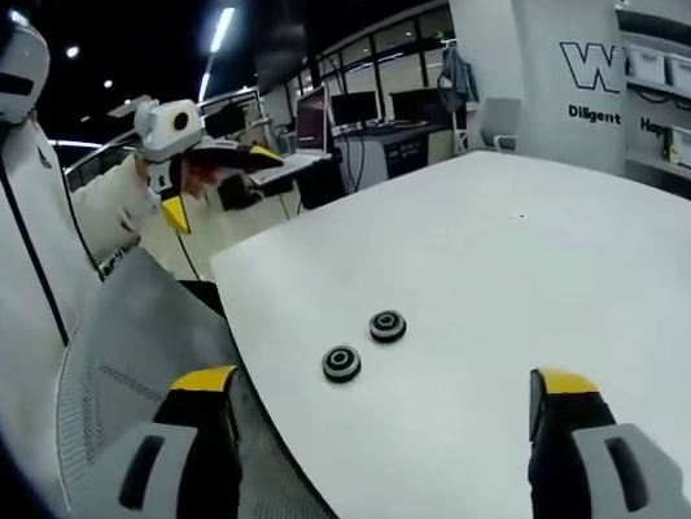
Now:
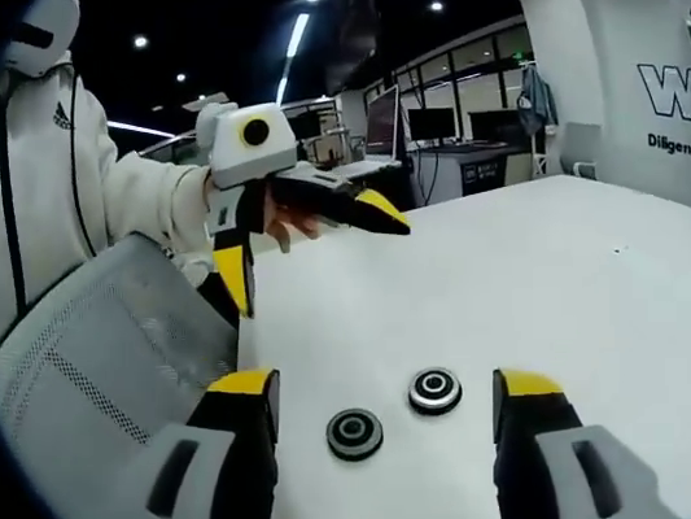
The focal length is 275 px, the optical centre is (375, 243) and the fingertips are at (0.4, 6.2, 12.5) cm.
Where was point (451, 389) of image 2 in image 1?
[398, 323]
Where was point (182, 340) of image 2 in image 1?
[184, 327]
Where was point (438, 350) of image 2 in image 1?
[384, 300]
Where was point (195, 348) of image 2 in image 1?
[195, 331]
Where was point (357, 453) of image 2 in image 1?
[344, 374]
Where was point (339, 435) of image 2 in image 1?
[330, 363]
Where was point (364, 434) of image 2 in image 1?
[348, 360]
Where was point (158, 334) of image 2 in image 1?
[168, 325]
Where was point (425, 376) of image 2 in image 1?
[380, 317]
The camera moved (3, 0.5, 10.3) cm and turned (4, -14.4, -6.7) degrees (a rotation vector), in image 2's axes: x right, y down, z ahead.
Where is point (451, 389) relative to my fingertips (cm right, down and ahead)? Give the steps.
In image 1: (398, 323)
Lens distortion: too large to triangulate
Depth by eye: about 18.7 cm
Right of the camera: about 6.0 cm
Down from the camera: about 11.4 cm
From the fingertips = (right, down, depth) - fingertips = (6.0, 11.4, 18.7) - (0.4, 6.2, 12.5) = (5.6, 5.2, 6.2) cm
If I closed now, would that point be between the fingertips? no
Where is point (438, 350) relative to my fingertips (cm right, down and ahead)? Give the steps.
In image 1: (384, 300)
Lens distortion: too large to triangulate
Depth by eye: about 25.2 cm
Right of the camera: about 6.3 cm
Down from the camera: about 10.6 cm
From the fingertips = (right, down, depth) - fingertips = (6.3, 10.6, 25.2) - (0.4, 6.2, 12.5) = (5.9, 4.4, 12.7) cm
If I closed now, would that point be between the fingertips? no
